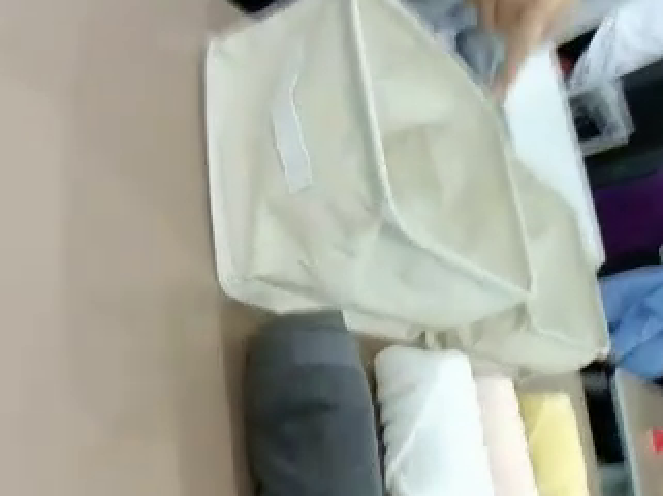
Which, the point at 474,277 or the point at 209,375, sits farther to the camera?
the point at 474,277

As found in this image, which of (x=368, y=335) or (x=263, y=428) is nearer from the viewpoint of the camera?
(x=263, y=428)

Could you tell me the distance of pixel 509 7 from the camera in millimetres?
557

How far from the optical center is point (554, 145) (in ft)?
5.325

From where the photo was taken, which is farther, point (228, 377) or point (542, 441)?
point (542, 441)

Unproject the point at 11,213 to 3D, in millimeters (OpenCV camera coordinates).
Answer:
(-170, -22, 376)

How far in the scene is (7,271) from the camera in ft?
1.194

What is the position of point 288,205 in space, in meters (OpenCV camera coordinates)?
(-0.028, -0.028, 0.489)

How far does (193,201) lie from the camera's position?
51.0 cm

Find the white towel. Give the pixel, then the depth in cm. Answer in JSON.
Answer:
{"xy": [438, 474], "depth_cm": 56.6}

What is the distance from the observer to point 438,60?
2.127 ft

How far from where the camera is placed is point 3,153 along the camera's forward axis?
38.1 centimetres

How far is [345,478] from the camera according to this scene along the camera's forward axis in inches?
17.27

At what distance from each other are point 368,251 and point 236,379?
0.122 m

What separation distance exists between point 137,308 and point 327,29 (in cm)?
22.9

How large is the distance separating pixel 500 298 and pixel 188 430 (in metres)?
0.301

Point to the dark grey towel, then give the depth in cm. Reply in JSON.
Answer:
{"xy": [317, 474], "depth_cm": 43.4}

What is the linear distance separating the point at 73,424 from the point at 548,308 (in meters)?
0.719

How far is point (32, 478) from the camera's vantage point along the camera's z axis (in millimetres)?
336
